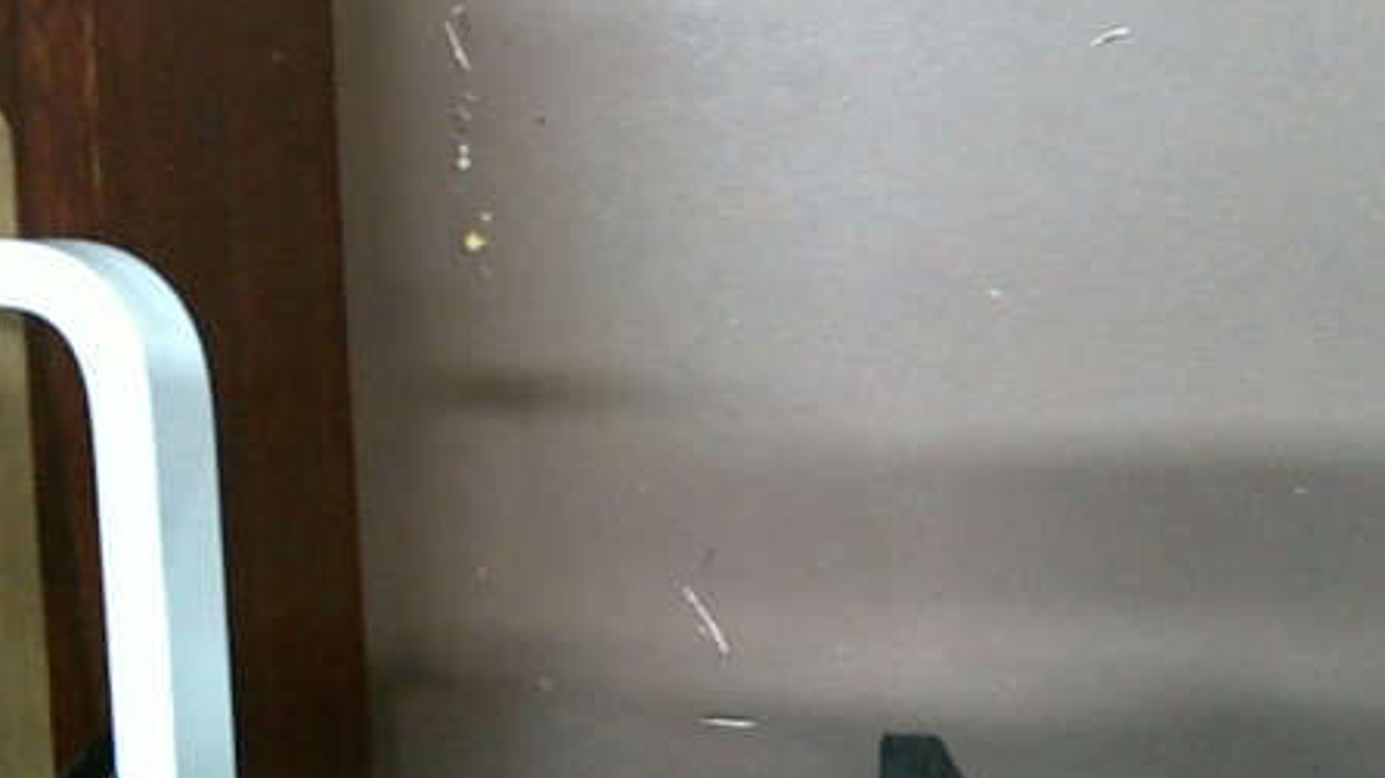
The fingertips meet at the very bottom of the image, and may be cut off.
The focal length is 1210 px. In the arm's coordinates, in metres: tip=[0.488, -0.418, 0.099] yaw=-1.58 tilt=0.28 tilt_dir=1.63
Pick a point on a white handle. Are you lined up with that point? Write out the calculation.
White handle: pixel (116, 311)
Spot straight below the gripper: (693, 534)
Gap right in the image ≈ -0.032 m
Gap up in the image ≈ 0.067 m
Image right, in the arm's axes = (cos(yaw), sin(yaw)) = (cos(-1.58), sin(-1.58)) = (-0.009, -1.000)
Image up, in the arm's axes = (-sin(yaw), cos(yaw)) = (1.000, -0.009)
Move = gap right × image right + gap up × image up = -0.032 × (-0.009, -1.000) + 0.067 × (1.000, -0.009) = (0.067, 0.031) m
Goal = tip + move = (0.488, -0.418) + (0.067, 0.031) = (0.555, -0.387) m
Distance to move = √(0.067² + 0.031²) = 0.074 m
Lined up (within 0.02 m)? 0.074 ≥ 0.02, so no
